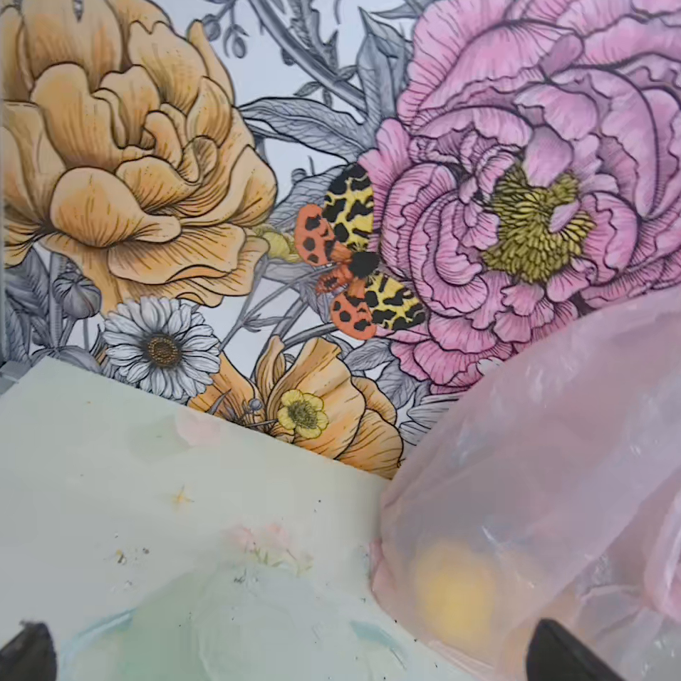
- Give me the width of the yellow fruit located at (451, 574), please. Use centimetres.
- About 6.2 cm.
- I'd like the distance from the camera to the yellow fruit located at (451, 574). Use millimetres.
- Somewhere near 384 mm.
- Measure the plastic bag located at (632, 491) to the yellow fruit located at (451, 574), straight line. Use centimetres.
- Approximately 14.1 cm.
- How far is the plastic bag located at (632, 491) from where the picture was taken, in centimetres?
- Around 32.3 cm.
